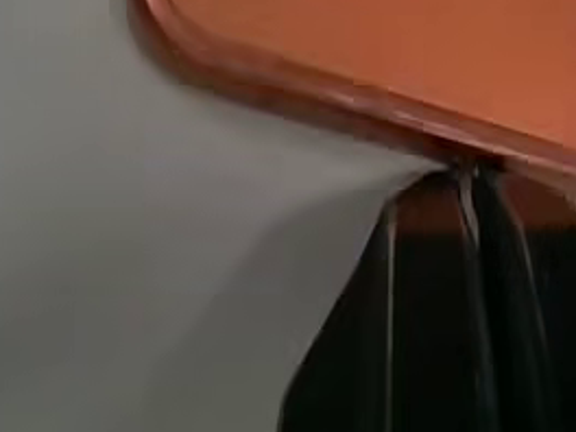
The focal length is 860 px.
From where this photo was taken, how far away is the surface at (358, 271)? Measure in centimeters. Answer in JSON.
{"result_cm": 7.5}
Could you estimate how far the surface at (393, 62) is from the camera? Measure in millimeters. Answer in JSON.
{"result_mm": 94}
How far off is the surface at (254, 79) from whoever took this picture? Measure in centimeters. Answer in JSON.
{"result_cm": 9.1}
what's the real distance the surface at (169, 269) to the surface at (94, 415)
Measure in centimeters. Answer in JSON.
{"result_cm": 1.7}
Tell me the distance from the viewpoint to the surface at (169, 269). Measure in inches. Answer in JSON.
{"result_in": 4.0}
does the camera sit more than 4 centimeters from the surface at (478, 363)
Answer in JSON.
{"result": true}
